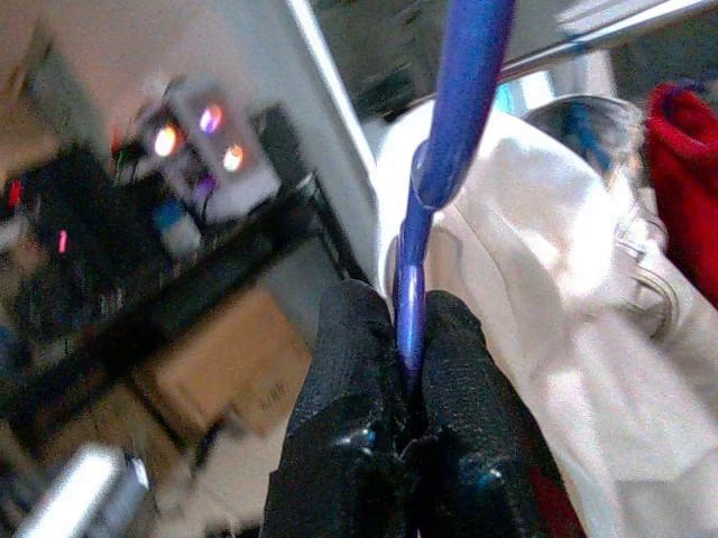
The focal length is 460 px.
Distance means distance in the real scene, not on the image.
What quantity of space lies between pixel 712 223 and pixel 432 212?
0.49 metres

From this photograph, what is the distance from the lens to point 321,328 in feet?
0.26

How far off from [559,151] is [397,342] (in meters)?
0.16

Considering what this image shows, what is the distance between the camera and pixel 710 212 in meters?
0.43

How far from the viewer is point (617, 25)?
1.429ft

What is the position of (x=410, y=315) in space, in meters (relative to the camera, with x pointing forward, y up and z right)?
(0.074, -0.009, 0.008)

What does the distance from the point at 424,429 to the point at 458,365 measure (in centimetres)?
1.0

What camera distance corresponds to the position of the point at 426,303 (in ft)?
0.27

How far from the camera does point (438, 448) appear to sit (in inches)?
2.32

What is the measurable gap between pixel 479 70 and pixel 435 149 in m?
0.01

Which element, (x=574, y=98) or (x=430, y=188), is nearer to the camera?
(x=430, y=188)

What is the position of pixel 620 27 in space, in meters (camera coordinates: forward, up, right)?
(0.431, 0.227, 0.252)

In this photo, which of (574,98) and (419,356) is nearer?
(419,356)

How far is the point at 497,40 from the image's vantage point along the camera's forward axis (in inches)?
2.21

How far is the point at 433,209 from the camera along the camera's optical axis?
70 mm

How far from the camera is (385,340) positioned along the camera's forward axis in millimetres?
71
